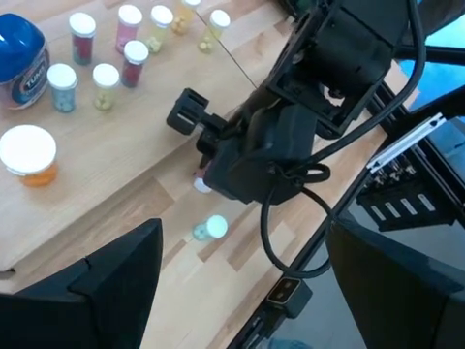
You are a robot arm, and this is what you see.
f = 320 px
[request] Lining up with the pink bottle near (123, 34) — what's the left/right and up/down move for the gripper? (in inches)
[reply] Left: 4.9 inches, then up: 3.5 inches.
[request] If the end effector wanted to touch the blue-capped bottle near (12, 49), how should it shift along each of its own axes? (in inches)
[reply] Left: 7.5 inches, then up: 2.7 inches, then forward: 7.7 inches.
[request] How far must the jaws travel forward to reach the level of the white cap near (26, 144)? (in inches)
[reply] 6.8 inches.
[request] Would the pink bottle near (123, 34) remain out ahead of the end effector after it moves 20 inches forward? Write 1 for yes and 0 for no.
[reply] 0
[request] With respect to the gripper, is the white cap near (26, 144) located on the left or on the right?
[reply] Left.
